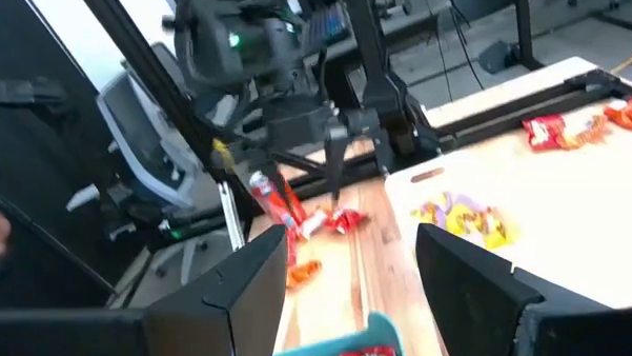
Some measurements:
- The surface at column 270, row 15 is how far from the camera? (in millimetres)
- Somewhere near 315mm.
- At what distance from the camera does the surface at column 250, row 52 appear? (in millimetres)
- About 296mm from the camera.
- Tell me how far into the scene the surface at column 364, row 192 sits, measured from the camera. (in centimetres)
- 66.9cm from the camera.
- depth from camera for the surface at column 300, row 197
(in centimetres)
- Its depth is about 72.8cm.
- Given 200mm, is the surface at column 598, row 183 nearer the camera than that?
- No.
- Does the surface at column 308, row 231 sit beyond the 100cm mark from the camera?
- No.
